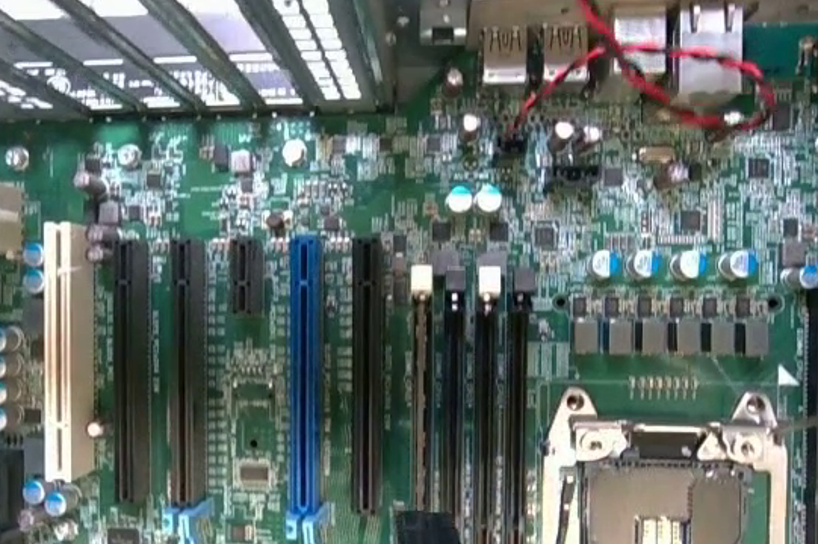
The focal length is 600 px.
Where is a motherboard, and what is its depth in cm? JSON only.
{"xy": [307, 328], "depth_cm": 19.6}
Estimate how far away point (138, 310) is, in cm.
20.3
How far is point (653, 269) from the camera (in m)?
0.184
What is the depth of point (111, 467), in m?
0.210
